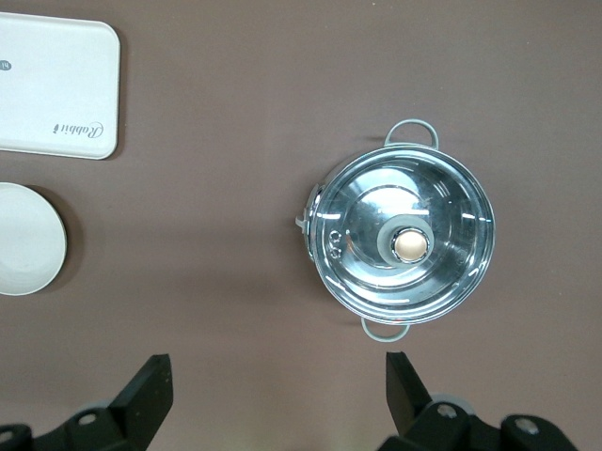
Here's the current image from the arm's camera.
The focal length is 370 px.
Prompt: Give the up/down error between the gripper's forward axis and the shiny metal pot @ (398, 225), measured in the wrist camera view. Give it in centimeters. Just the number. Use signs: + is down.
Response: -2.9

Prompt: Is the shiny metal pot left or right of the gripper, and by how much in centimeters? Just the number. Count left as positive.
Response: -12.8

Prompt: How far forward until the jaws are level with the shiny metal pot in centimeters? Just the number.
Response: 28.0

